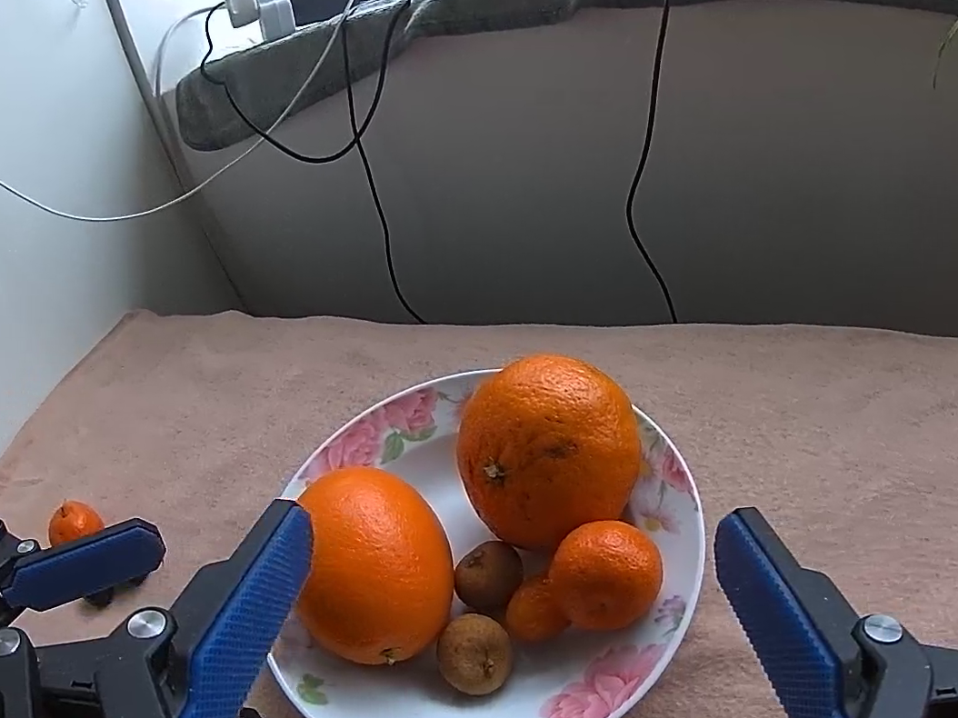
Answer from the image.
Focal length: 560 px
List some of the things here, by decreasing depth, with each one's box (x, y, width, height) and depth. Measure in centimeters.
- small brown round fruit: [454, 541, 70, 72], 19.2 cm
- large orange fruit: [456, 354, 185, 196], 18.2 cm
- small brown round fruit: [436, 613, 77, 83], 17.0 cm
- large orange fruit: [295, 467, 159, 197], 16.2 cm
- large orange fruit: [546, 521, 118, 109], 15.8 cm

